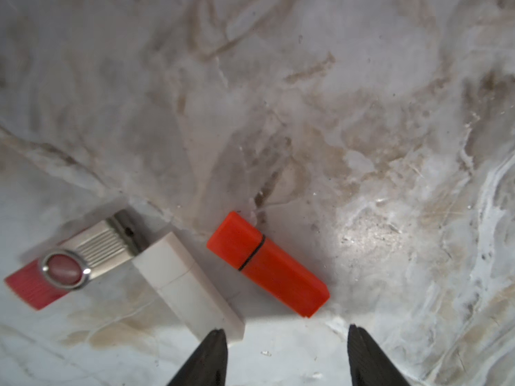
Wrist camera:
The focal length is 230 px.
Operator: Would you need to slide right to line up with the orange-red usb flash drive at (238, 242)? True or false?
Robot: false
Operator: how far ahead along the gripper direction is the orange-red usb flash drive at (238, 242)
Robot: 14mm
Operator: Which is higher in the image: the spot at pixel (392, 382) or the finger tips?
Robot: the finger tips
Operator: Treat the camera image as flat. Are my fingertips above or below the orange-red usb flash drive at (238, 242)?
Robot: below
